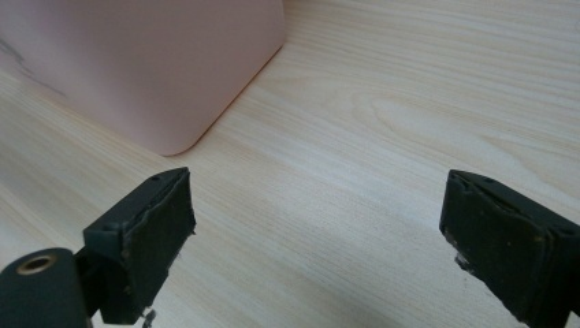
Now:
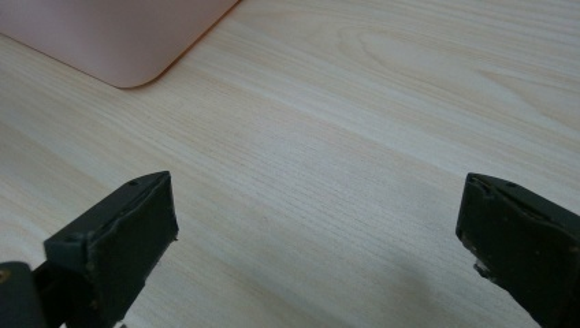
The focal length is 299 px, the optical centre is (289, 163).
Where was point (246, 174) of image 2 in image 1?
[273, 238]
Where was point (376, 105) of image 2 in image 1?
[387, 172]
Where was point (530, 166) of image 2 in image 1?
hidden
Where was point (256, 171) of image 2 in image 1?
[281, 236]
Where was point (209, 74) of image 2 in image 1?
[238, 141]
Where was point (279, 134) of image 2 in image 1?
[301, 200]
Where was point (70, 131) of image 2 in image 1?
[122, 196]
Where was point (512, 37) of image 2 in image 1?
[514, 101]
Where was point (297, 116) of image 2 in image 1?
[316, 183]
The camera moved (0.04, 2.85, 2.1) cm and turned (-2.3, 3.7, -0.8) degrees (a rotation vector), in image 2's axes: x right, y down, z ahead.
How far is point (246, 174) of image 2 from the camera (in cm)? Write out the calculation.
Match in image 1: (273, 238)
Lens distortion: small
With the camera's turn undone = (273, 238) rotated by (2.3, -3.7, 0.8) degrees = (253, 225)
Disparity in y = 225 - 174 = 51 px
Pixels from centre = 225 - 163 = 62 px
Depth = (focal length * move down - pixels from centre * move ahead) / disparity = (299 * 2.85 - 62 * 2.1) / 51 = (852.15 - 130.2) / 51 = 721.95 / 51 = 14.2 cm
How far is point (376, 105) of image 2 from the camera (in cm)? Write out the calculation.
Match in image 1: (387, 172)
Lens distortion: small
With the camera's turn undone = (387, 172) rotated by (2.3, -3.7, 0.8) degrees = (366, 161)
Disparity in y = 161 - 105 = 56 px
Pixels from centre = 161 - 163 = -2 px
Depth = (focal length * move down - pixels from centre * move ahead) / disparity = (299 * 2.85 - (-2) * 2.1) / 56 = (852.15 - (-4.2)) / 56 = 856.35 / 56 = 15.3 cm
